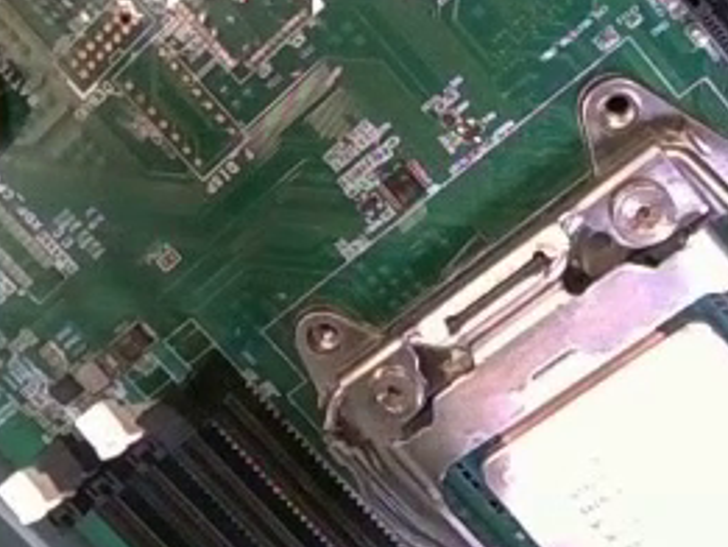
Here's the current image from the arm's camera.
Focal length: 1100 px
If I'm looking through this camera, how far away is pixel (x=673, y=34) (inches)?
5.7 inches
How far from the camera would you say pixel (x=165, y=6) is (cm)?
15.8 centimeters
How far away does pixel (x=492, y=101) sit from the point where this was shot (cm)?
15.3 centimeters
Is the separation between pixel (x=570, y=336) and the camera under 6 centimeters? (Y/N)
N
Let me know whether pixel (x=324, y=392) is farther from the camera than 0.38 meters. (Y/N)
N
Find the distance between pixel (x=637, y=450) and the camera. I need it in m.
0.160 meters
